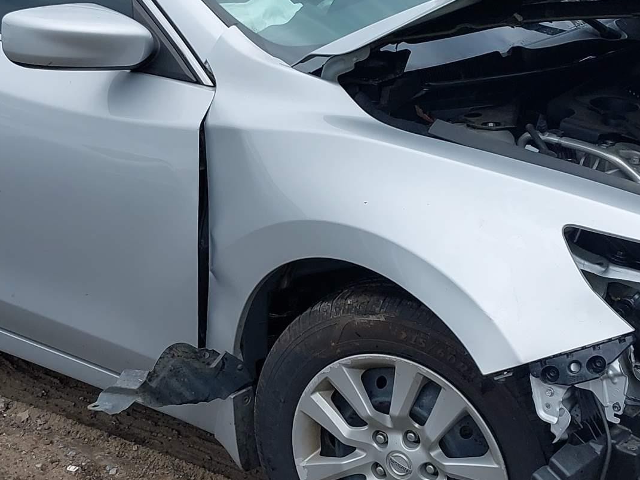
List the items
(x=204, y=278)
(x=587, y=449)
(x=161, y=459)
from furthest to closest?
(x=161, y=459) > (x=204, y=278) > (x=587, y=449)

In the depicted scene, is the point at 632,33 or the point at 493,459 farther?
the point at 632,33

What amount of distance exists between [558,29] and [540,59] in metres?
0.15

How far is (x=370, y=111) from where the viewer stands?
303 cm

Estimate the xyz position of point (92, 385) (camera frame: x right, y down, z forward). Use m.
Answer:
(-0.66, 0.42, 3.74)

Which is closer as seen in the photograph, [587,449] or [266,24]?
[587,449]

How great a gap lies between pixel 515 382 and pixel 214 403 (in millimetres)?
908

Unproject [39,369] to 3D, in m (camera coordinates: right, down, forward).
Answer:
(-0.96, 0.44, 4.37)

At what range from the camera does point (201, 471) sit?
3.73 m

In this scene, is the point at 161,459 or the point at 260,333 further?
the point at 161,459

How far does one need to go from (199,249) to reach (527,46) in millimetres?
1077

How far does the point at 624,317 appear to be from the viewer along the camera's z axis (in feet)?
9.03

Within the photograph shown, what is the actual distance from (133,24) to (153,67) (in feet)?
0.47

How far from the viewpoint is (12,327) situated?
12.1 ft

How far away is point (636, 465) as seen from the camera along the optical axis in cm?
261

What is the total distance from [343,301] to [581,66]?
108cm

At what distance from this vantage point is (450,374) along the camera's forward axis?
277cm

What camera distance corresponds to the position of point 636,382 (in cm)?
271

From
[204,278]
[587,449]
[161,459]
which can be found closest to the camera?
[587,449]

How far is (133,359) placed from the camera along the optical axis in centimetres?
343

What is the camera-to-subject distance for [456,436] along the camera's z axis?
2.86m

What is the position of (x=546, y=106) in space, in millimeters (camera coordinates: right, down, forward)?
(602, -354, 3403)

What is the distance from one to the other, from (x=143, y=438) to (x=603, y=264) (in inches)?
69.2
